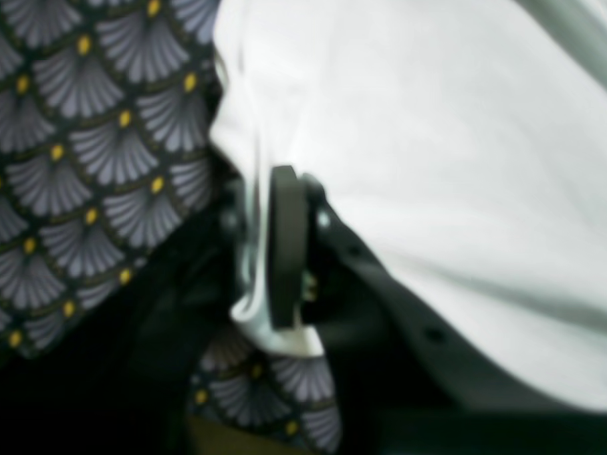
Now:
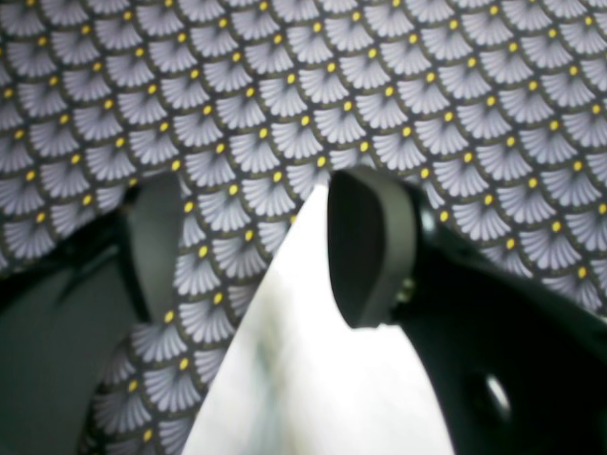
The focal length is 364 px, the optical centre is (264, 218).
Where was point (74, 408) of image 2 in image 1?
on the gripper
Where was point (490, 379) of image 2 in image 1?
on the gripper
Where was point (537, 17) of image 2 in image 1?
out of view
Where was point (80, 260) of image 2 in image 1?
on the gripper
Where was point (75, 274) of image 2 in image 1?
on the gripper
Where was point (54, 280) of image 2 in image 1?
on the gripper
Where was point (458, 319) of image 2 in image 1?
on the gripper
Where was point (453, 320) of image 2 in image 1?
on the gripper
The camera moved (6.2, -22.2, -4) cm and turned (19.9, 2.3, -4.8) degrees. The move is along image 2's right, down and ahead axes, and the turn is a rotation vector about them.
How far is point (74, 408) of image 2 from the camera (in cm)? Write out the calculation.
Match in image 1: it moves with the camera, so can't triangulate
Estimated depth ≈ 7.2 cm
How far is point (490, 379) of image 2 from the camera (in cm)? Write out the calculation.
Match in image 1: it moves with the camera, so can't triangulate
Estimated depth ≈ 6.4 cm
